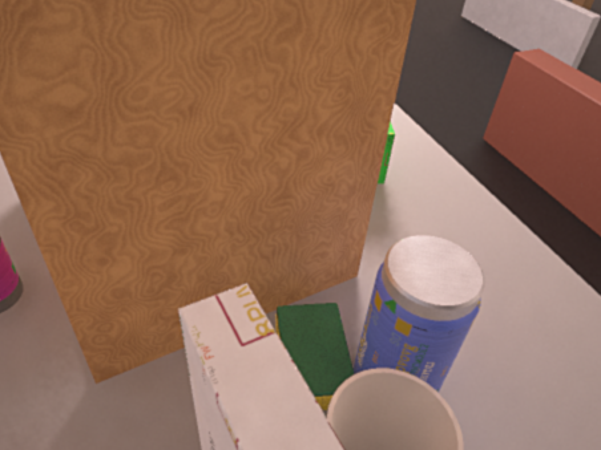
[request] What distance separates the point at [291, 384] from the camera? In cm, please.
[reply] 21.6cm
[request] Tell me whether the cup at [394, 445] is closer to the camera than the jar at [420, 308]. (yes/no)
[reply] No
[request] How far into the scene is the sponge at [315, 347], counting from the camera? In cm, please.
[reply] 41.8cm
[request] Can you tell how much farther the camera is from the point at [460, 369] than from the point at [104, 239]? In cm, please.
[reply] 12.9cm
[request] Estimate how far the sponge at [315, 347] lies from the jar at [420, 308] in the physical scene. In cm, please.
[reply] 13.0cm
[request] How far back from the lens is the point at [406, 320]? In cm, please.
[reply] 32.5cm
